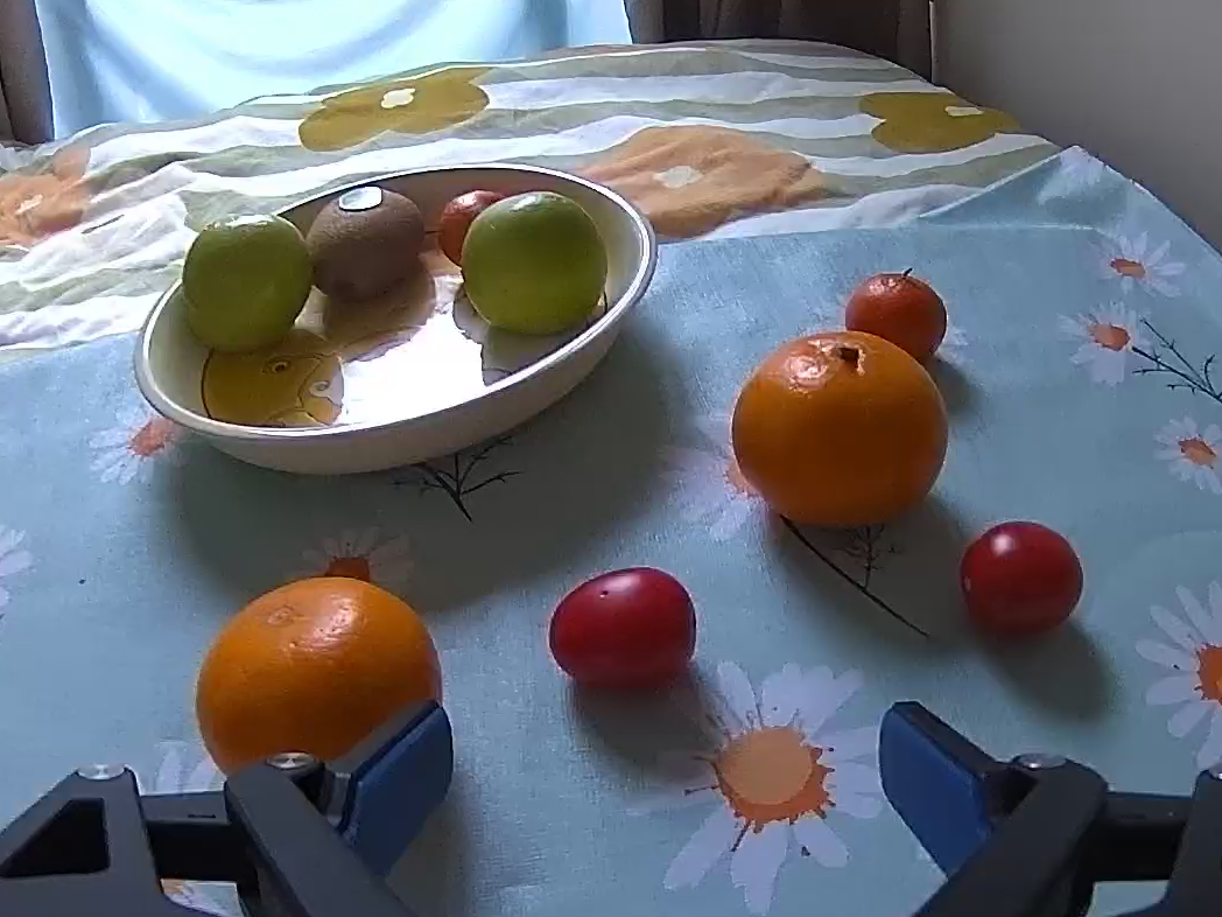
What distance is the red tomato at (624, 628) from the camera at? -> 20.3 centimetres, roughly.
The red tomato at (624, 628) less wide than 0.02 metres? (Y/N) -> N
